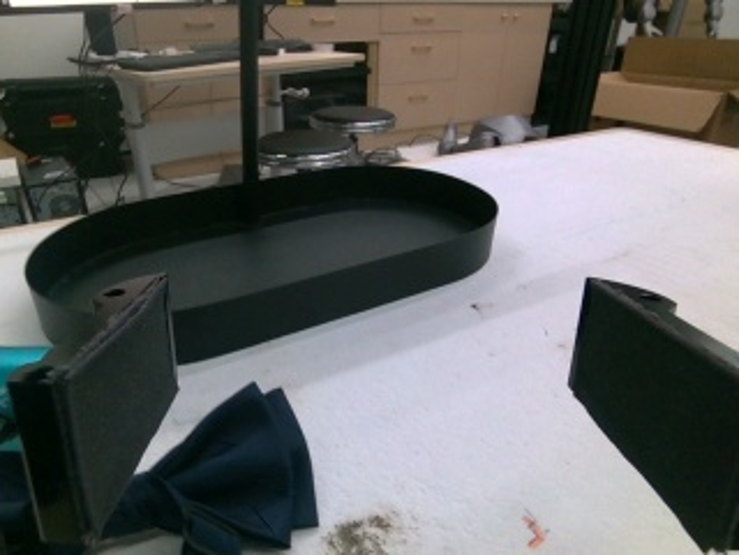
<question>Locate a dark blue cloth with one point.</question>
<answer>(220, 479)</answer>
